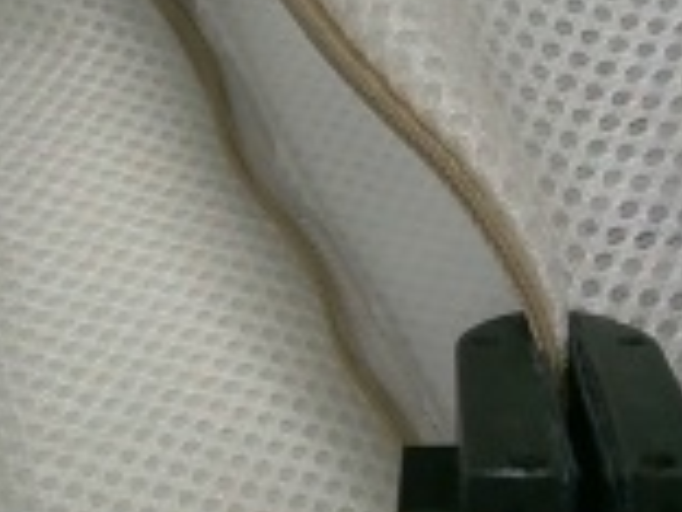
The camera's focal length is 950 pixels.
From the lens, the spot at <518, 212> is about 11.2 centimetres away.
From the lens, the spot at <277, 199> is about 17.3 centimetres away.
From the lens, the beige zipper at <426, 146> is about 11.4 centimetres away.
